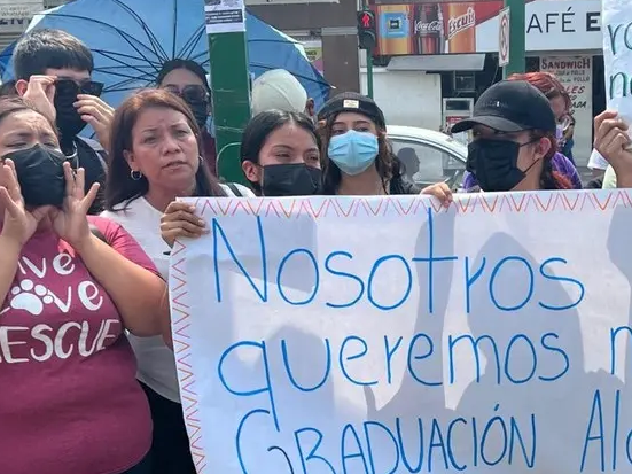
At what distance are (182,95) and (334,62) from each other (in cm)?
1770

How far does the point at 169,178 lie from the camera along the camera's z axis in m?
3.01

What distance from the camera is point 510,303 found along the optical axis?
2771 millimetres

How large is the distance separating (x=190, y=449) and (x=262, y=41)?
3.11m

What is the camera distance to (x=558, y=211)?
2.75 m

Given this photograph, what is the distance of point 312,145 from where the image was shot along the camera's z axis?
3.09 meters

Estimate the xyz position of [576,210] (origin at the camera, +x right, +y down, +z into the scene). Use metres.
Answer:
(0.71, -0.07, 2.74)

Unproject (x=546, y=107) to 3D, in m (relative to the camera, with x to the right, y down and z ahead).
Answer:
(0.64, -0.36, 2.83)

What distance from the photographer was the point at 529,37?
2072 cm

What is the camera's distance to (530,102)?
9.22 ft

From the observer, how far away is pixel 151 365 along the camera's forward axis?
3.00 m

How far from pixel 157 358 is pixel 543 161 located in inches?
48.7

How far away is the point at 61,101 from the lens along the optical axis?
372 cm

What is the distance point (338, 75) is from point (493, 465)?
771 inches

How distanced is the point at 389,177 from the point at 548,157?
26.2 inches

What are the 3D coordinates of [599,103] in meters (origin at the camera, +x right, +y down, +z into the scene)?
(6.37, -3.01, 22.69)

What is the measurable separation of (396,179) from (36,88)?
114cm

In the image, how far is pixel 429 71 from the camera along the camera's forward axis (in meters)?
22.0
